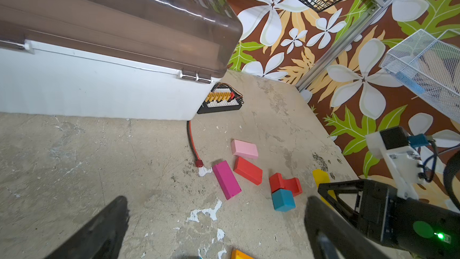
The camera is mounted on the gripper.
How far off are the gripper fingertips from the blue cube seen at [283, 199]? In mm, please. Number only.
309
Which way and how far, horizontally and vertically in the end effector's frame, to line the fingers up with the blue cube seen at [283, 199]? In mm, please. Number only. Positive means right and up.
(131, -220)
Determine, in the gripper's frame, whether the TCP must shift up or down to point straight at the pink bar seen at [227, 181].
down
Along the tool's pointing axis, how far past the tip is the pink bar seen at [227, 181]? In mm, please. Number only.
177
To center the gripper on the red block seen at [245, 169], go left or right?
right
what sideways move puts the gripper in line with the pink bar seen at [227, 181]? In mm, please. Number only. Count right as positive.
23
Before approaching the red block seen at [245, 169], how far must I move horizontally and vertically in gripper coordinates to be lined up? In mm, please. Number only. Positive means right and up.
(62, -187)
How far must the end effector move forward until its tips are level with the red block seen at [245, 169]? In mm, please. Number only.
213
